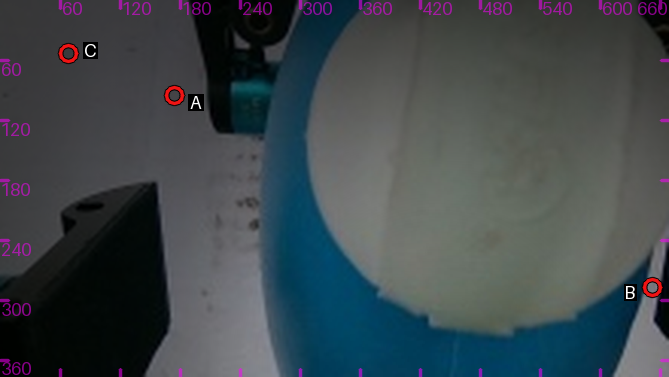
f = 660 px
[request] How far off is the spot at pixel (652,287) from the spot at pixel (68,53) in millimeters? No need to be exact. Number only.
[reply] 319
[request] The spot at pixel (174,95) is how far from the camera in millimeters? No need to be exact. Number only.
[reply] 343
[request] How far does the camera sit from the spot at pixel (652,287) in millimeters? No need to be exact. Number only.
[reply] 319
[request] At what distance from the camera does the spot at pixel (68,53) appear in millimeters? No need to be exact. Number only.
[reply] 348
